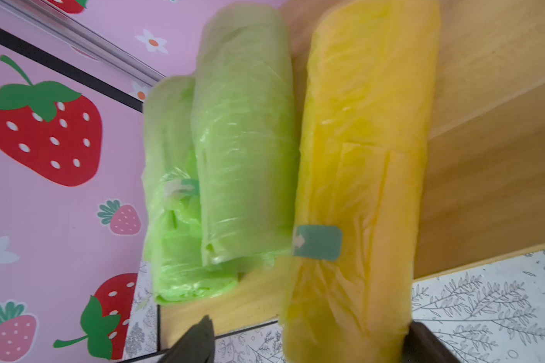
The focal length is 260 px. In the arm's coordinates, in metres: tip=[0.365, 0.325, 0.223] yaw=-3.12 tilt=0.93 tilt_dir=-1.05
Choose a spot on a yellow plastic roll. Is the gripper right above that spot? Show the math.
Yellow plastic roll: pixel (346, 316)
Going straight down, the gripper lands at: (305, 340)
Gap right in the image ≈ 0.017 m
Gap up in the image ≈ 0.009 m
Image right, in the arm's axes = (cos(yaw), sin(yaw)) = (cos(-3.12), sin(-3.12)) = (-1.000, -0.022)
Image up, in the arm's axes = (-sin(yaw), cos(yaw)) = (0.022, -1.000)
Move = gap right × image right + gap up × image up = 0.017 × (-1.000, -0.022) + 0.009 × (0.022, -1.000) = (-0.017, -0.009) m
Target = tip + move = (0.365, 0.325) + (-0.017, -0.009) = (0.348, 0.316) m
Distance to move = √((-0.017)² + (-0.009)²) = 0.019 m
Lined up (within 0.02 m)? 0.019 < 0.02, so yes
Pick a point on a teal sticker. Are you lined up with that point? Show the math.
Teal sticker: pixel (318, 240)
Going straight down, the gripper lands at: (305, 340)
Gap right in the image ≈ 0.010 m
Gap up in the image ≈ 0.032 m
Image right, in the arm's axes = (cos(yaw), sin(yaw)) = (cos(-3.12), sin(-3.12)) = (-1.000, -0.022)
Image up, in the arm's axes = (-sin(yaw), cos(yaw)) = (0.022, -1.000)
Move = gap right × image right + gap up × image up = 0.010 × (-1.000, -0.022) + 0.032 × (0.022, -1.000) = (-0.009, -0.032) m
Target = tip + move = (0.365, 0.325) + (-0.009, -0.032) = (0.356, 0.293) m
Distance to move = √((-0.009)² + (-0.032)²) = 0.033 m
Lined up (within 0.02 m)? 0.033 ≥ 0.02, so no
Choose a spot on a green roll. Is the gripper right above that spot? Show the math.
Green roll: pixel (243, 122)
Going straight down, the gripper lands at: (305, 340)
Gap right in the image ≈ -0.030 m
Gap up in the image ≈ 0.089 m
Image right, in the arm's axes = (cos(yaw), sin(yaw)) = (cos(-3.12), sin(-3.12)) = (-1.000, -0.022)
Image up, in the arm's axes = (-sin(yaw), cos(yaw)) = (0.022, -1.000)
Move = gap right × image right + gap up × image up = -0.030 × (-1.000, -0.022) + 0.089 × (0.022, -1.000) = (0.032, -0.088) m
Target = tip + move = (0.365, 0.325) + (0.032, -0.088) = (0.397, 0.237) m
Distance to move = √(0.032² + (-0.088)²) = 0.094 m
Lined up (within 0.02 m)? 0.094 ≥ 0.02, so no
